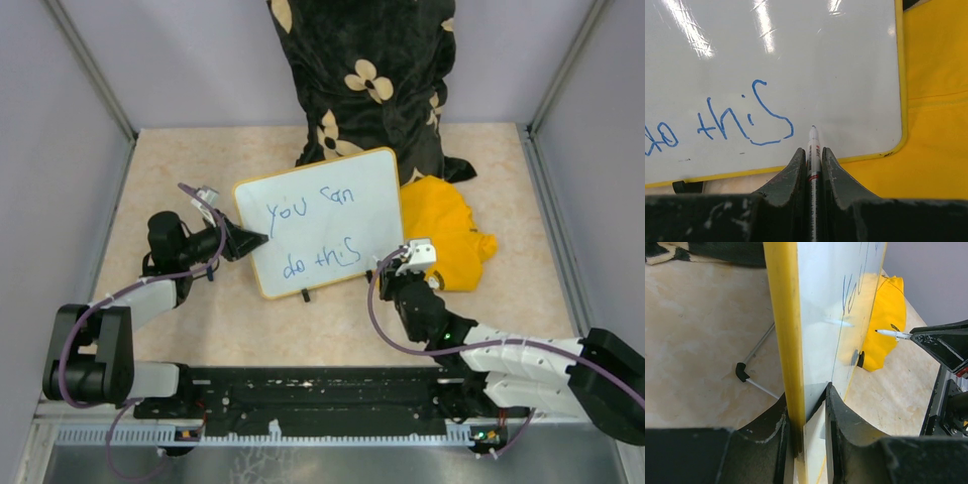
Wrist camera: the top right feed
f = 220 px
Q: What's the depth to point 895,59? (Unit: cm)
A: 18.4 centimeters
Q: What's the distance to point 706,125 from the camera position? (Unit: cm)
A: 23.2 centimeters
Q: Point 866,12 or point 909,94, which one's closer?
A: point 866,12
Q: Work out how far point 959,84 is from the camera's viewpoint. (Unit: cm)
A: 21.5 centimeters
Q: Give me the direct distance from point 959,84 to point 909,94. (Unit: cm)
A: 5.0 centimeters
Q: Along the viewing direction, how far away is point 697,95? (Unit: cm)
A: 21.9 centimeters
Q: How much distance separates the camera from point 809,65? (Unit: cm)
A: 19.5 centimeters
